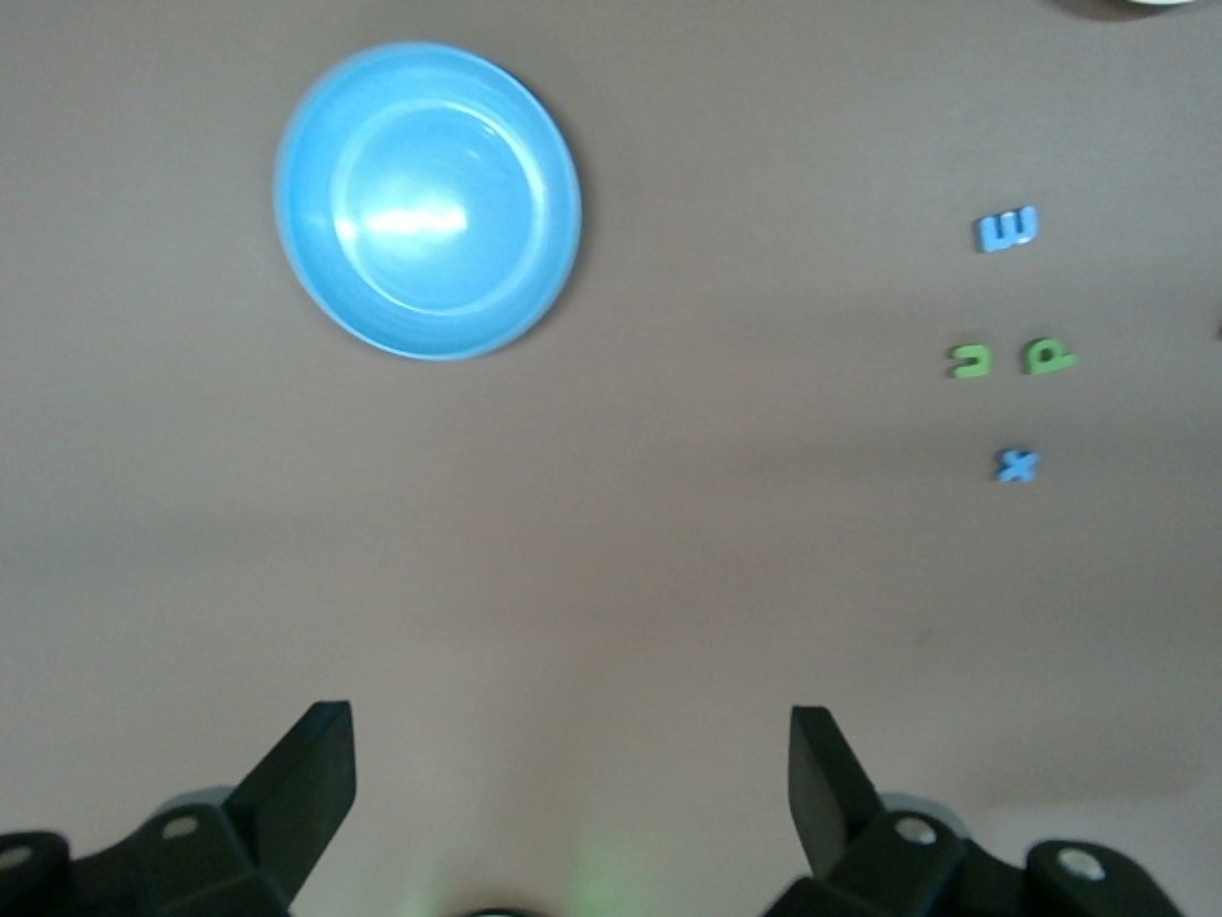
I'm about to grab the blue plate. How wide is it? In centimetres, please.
Best guess: 20.2 cm.
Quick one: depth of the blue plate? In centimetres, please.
Roughly 50.7 cm from the viewpoint.
